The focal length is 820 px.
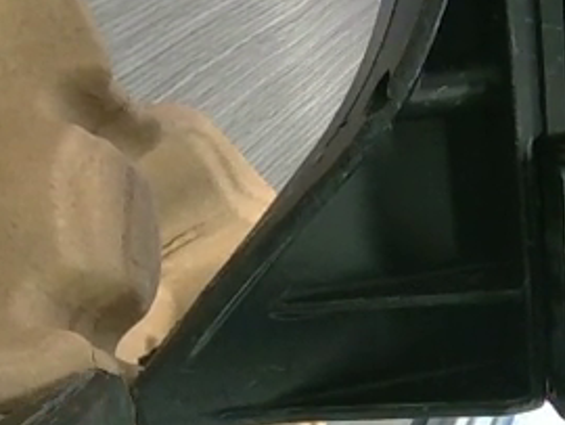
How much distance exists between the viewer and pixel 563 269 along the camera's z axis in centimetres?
13.8

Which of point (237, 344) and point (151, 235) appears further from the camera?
point (151, 235)

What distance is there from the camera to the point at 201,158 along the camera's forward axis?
0.702 feet

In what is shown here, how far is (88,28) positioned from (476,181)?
0.094 m

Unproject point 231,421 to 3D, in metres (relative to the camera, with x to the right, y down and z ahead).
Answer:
(-0.010, 0.042, 0.164)

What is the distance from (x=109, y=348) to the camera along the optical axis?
0.566ft

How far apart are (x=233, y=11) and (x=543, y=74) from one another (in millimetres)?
220

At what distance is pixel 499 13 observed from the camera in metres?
0.137

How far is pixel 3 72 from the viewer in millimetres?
182

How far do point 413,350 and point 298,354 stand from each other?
23mm

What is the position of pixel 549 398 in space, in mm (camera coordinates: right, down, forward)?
(52, 36, 152)

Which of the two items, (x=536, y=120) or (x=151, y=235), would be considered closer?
(x=536, y=120)

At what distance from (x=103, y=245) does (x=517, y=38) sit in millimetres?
89

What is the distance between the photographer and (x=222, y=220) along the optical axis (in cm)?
22.5

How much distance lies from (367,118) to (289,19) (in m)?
0.238

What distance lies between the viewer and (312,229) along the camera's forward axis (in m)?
0.154

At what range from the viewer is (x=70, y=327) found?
6.45 inches

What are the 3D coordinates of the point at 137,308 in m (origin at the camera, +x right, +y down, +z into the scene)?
(-0.030, 0.021, 0.177)

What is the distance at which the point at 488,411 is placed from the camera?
15.3cm

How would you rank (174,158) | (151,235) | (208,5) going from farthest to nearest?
(208,5), (174,158), (151,235)

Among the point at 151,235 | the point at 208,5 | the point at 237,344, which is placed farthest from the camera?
the point at 208,5

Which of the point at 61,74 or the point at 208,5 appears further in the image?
the point at 208,5
